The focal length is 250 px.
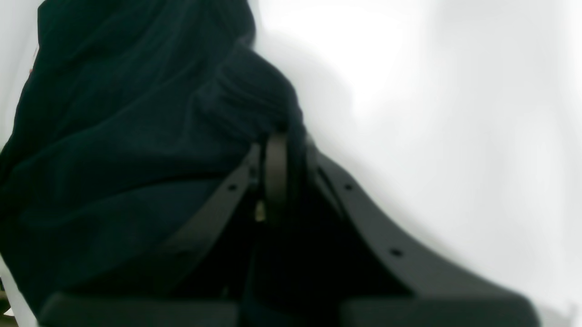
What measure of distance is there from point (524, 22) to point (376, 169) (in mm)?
70

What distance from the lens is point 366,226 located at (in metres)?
0.07

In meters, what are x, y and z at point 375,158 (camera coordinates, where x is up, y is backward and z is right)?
(0.002, -0.104, 0.035)

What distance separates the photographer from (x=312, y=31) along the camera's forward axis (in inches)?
5.01

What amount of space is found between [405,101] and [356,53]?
3.3 cm

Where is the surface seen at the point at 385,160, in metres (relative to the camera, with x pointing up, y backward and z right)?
(0.001, -0.102, 0.038)

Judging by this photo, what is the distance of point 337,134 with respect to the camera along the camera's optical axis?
0.371ft

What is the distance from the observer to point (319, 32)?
0.409 feet

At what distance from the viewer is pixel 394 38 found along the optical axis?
106 millimetres

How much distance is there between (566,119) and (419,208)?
0.171 feet

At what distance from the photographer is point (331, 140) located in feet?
0.37

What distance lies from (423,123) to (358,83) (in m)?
0.03

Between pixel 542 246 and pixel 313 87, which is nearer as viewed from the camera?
pixel 542 246

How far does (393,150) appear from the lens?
101 mm

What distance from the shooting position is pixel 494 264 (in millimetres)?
80

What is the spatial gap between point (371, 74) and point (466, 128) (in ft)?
0.14

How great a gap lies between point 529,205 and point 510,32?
59mm

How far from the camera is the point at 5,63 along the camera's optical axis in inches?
16.57

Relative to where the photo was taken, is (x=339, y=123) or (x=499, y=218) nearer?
(x=499, y=218)

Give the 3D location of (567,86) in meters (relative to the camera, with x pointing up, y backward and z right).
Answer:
(0.025, -0.077, 0.088)
